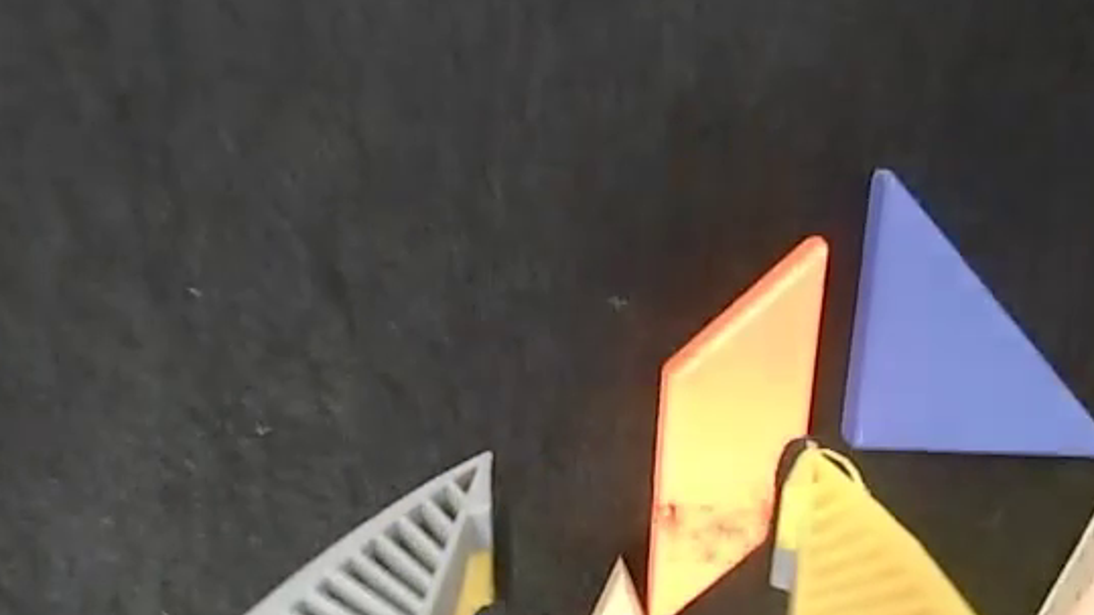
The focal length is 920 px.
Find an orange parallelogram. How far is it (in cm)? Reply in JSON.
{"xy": [739, 384], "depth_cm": 16.1}
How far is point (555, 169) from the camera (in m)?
0.155
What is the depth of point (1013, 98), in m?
0.153
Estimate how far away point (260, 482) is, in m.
0.168
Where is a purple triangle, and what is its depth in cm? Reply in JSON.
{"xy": [946, 374], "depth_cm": 15.9}
